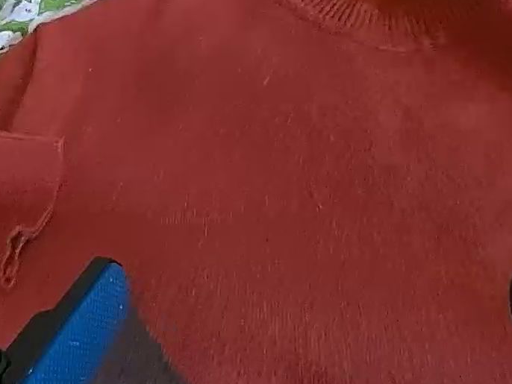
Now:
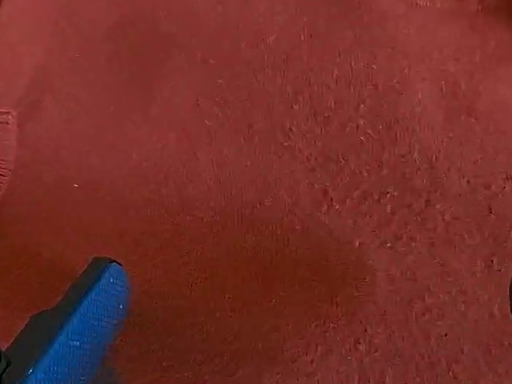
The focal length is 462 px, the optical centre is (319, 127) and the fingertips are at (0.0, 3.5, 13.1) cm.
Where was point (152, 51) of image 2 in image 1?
[170, 93]
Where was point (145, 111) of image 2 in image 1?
[167, 141]
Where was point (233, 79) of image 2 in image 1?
[237, 114]
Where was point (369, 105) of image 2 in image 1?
[346, 131]
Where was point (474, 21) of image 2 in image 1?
[428, 59]
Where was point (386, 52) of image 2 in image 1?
[359, 88]
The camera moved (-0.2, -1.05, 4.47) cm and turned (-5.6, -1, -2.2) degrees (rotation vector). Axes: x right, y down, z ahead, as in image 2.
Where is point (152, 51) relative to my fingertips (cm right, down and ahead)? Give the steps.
Same point in image 1: (170, 93)
Lens distortion: too large to triangulate
Estimated depth ≈ 16.8 cm
Right of the camera ≈ -6.4 cm
Down from the camera ≈ -2.9 cm
Offset = (right, down, depth) - fingertips = (-6.4, -2.9, 16.8) - (0.0, 3.5, 13.1) = (-6.4, -6.4, 3.7) cm
Between the fingers? no
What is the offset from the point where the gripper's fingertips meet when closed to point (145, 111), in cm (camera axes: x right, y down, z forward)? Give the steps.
Same point in image 1: (167, 141)
Lens distortion: too large to triangulate
Estimated depth ≈ 15.4 cm
Right of the camera ≈ -6.1 cm
Down from the camera ≈ -0.6 cm
Offset = (right, down, depth) - fingertips = (-6.1, -0.6, 15.4) - (0.0, 3.5, 13.1) = (-6.1, -4.1, 2.3) cm
Between the fingers? no
